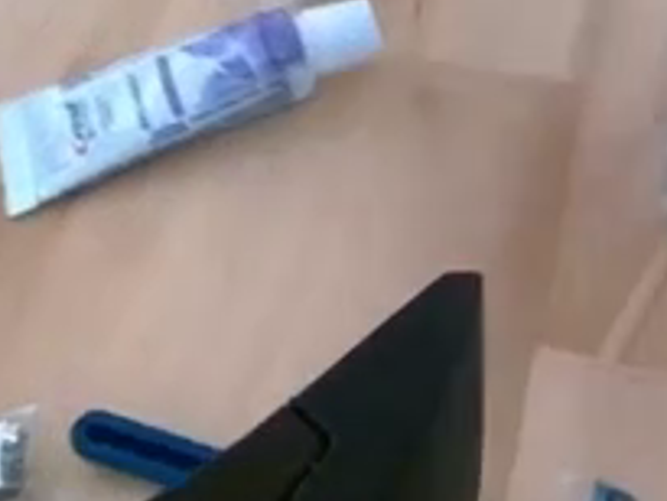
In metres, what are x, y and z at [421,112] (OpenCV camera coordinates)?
(0.023, -0.036, 0.276)

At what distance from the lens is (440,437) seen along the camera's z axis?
80 mm

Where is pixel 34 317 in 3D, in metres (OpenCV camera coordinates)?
(-0.067, 0.014, 0.256)

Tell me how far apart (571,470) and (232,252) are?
3.71 inches

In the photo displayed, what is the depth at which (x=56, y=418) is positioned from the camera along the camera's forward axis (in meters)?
0.242

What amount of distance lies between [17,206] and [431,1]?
4.80 inches

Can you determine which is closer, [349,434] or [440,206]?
[349,434]

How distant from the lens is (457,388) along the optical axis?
8.5 centimetres

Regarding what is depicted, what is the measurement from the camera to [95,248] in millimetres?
264

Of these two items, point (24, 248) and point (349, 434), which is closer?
point (349, 434)

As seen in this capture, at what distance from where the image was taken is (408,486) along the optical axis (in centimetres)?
7.0

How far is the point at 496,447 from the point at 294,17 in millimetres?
119

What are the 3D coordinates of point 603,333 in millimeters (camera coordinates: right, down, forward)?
(62, 19, 237)

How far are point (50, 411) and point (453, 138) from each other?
0.373 ft

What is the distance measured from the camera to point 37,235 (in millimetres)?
268

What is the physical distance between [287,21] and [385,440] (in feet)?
0.690

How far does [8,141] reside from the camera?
0.281 m

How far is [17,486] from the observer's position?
223 millimetres

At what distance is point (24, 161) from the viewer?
277 millimetres

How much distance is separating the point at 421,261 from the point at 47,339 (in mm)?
86
